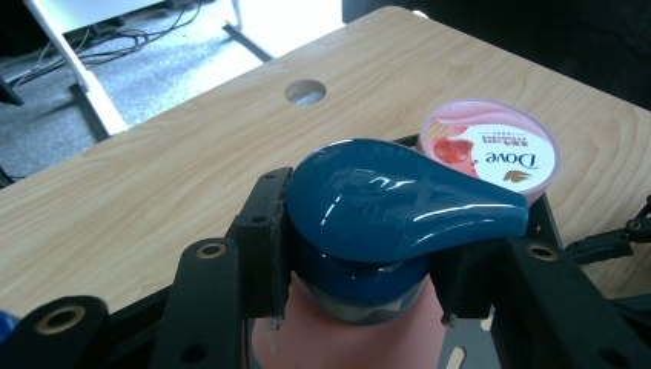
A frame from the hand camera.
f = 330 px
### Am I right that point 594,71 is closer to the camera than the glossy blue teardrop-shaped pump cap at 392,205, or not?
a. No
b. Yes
a.

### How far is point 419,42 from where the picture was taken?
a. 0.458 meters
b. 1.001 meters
a.

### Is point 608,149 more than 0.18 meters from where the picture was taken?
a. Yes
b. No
a.

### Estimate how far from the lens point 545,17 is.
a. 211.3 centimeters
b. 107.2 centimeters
b.

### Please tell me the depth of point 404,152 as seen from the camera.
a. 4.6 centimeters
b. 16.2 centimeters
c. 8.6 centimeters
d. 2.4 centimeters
c.

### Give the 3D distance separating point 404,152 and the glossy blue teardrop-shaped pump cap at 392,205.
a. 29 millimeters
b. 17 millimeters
b.

